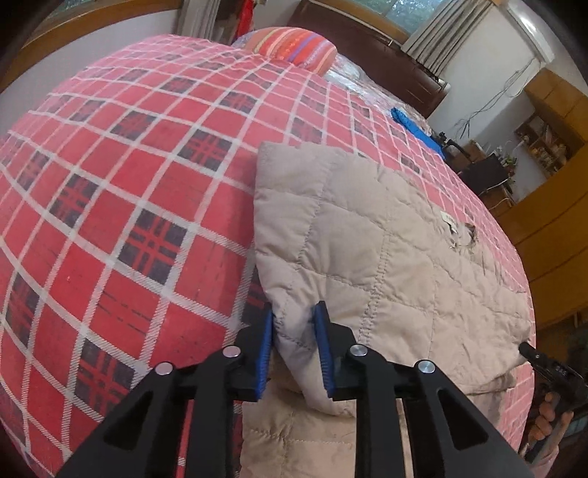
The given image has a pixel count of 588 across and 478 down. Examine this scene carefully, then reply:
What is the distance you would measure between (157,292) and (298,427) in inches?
4.52

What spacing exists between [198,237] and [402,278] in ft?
0.463

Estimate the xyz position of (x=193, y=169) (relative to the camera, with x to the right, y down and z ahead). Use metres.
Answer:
(-0.079, -0.063, 0.155)

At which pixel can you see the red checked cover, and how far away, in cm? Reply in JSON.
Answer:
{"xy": [129, 165], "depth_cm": 13.4}

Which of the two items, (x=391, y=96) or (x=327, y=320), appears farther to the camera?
(x=391, y=96)

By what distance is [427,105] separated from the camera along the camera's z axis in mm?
1689

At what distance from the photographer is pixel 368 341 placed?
0.121 m

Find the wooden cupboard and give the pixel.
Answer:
(551,110)

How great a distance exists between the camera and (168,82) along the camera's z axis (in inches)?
7.53

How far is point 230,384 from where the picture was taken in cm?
6.2

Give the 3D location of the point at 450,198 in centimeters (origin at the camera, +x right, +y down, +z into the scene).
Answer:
(28.0, -9.6, 33.1)

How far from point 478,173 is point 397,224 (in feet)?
7.527

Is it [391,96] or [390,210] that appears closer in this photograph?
[390,210]

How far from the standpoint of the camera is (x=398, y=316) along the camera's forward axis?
0.436 ft

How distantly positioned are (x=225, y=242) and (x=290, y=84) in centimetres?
30.2

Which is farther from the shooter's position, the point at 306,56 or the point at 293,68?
the point at 306,56

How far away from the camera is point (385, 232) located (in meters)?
0.157

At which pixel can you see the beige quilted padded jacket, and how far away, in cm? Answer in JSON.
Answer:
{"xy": [386, 249], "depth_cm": 14.9}

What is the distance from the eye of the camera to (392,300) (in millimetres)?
136

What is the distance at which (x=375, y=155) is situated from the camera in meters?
0.270
